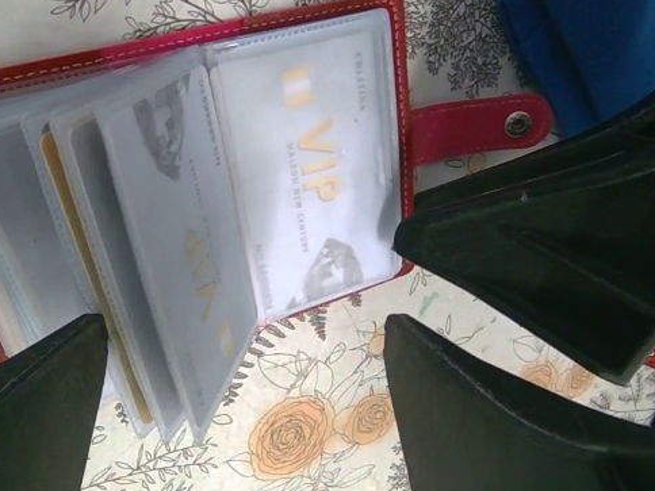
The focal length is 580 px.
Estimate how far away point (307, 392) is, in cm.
23.6
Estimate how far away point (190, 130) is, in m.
0.153
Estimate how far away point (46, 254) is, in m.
0.154
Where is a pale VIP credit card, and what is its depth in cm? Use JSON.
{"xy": [307, 114], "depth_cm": 17.9}
